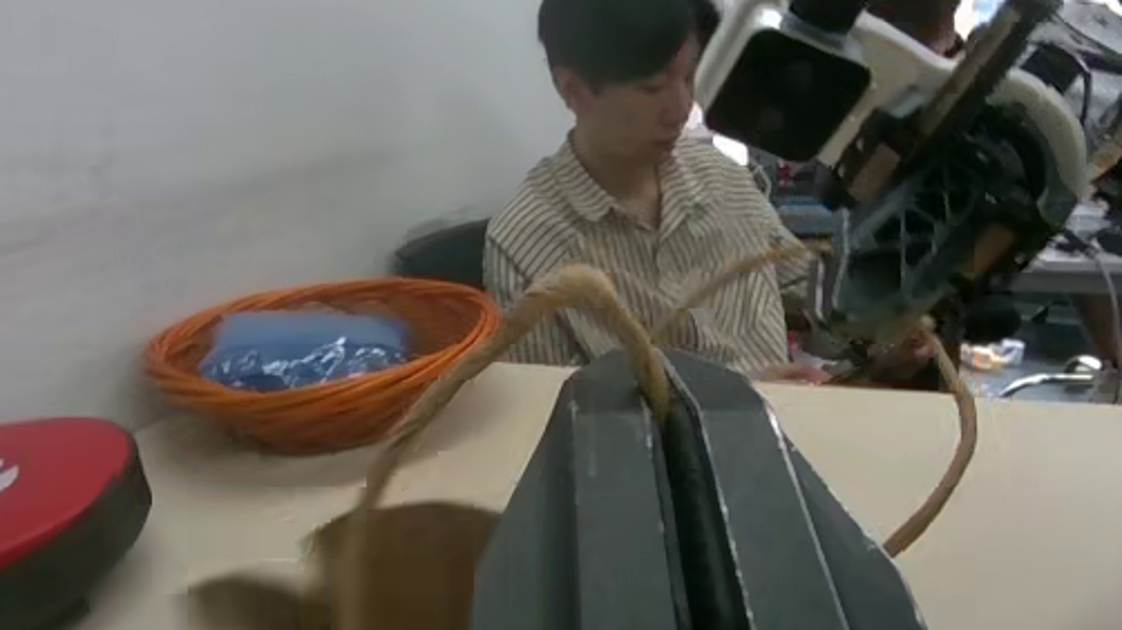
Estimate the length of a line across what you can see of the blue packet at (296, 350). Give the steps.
Actual span ≈ 16.1 cm
Opposite edges: (211, 350), (407, 350)
Span in pixels = 407 − 211 = 196 px
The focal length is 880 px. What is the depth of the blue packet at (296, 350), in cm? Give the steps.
Depth = focal length × actual span / span in pixels = 880 × 16.1 / 196 = 72.3 cm
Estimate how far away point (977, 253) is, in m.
0.259
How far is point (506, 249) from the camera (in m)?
0.995
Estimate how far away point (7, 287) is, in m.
0.683
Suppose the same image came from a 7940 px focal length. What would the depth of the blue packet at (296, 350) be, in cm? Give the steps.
Depth = focal length × actual span / span in pixels = 7940 × 16.1 / 196 = 652.2 cm
